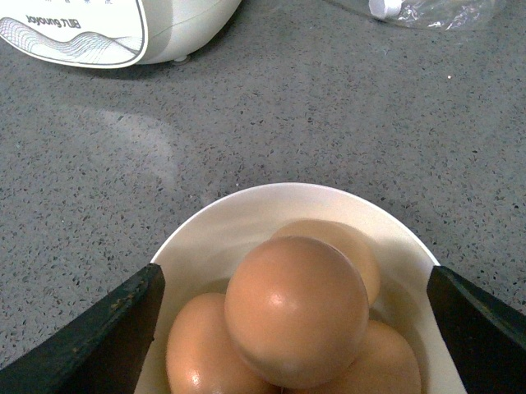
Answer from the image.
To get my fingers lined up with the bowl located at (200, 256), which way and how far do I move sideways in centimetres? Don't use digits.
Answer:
left four centimetres
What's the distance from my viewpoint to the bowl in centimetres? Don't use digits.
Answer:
fourteen centimetres
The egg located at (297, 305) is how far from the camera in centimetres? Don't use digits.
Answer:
eight centimetres
